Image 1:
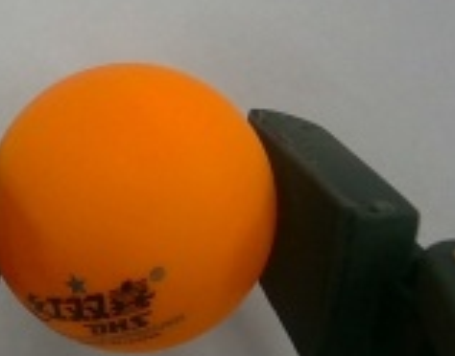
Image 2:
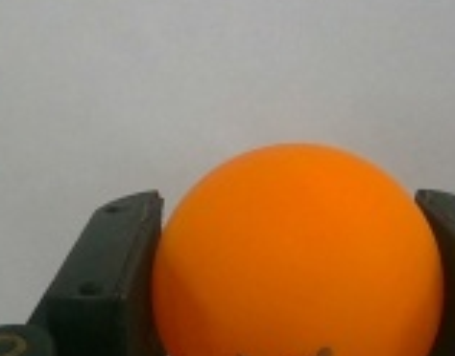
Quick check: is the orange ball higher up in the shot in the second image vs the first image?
No.

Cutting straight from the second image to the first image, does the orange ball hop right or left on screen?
Left.

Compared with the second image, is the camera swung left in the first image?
No.

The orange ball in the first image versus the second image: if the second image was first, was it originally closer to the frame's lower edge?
Yes.

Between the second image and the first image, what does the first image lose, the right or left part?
Left.

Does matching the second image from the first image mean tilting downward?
No.

